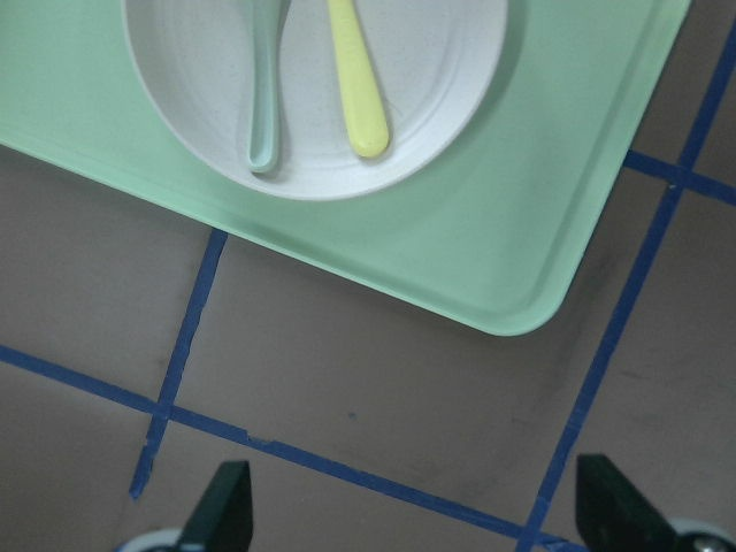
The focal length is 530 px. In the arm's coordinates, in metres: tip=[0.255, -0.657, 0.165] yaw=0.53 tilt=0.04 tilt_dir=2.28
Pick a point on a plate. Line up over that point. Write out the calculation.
Plate: at (435, 48)
Going straight down, the gripper lands at: (394, 355)
Gap right in the picture ≈ 0.026 m
Gap up in the picture ≈ 0.176 m
Picture right, in the arm's axes = (cos(yaw), sin(yaw)) = (cos(0.53), sin(0.53)) = (0.863, 0.506)
Picture up, in the arm's axes = (-sin(yaw), cos(yaw)) = (-0.506, 0.863)
Move = gap right × picture right + gap up × picture up = 0.026 × (0.863, 0.506) + 0.176 × (-0.506, 0.863) = (-0.067, 0.165) m
New position = tip + move = (0.255, -0.657) + (-0.067, 0.165) = (0.188, -0.492) m
Distance to move = √((-0.067)² + 0.165²) = 0.178 m
Lined up before moving (within 0.02 m)? 0.178 ≥ 0.02, so no
